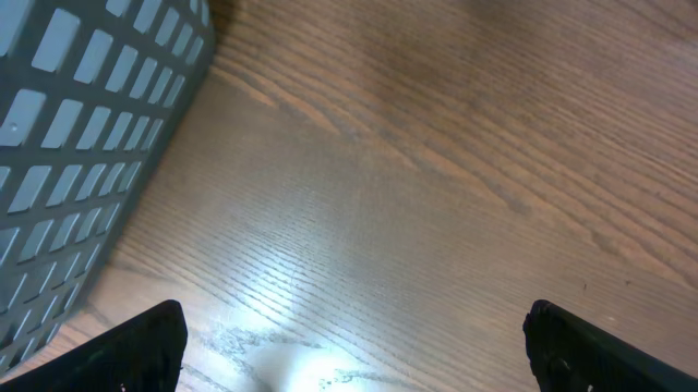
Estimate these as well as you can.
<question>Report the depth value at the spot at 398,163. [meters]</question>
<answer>Roughly 0.313 m from the viewpoint.</answer>
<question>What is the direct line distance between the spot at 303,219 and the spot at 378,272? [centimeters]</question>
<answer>The distance is about 8.3 cm.</answer>
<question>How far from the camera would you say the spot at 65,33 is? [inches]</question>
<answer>About 5.8 in from the camera.</answer>
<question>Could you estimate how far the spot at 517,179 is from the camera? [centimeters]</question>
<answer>It's about 31.1 cm away.</answer>
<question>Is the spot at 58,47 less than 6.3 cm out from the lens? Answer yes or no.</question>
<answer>no</answer>
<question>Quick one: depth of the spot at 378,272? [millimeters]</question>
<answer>318 mm.</answer>
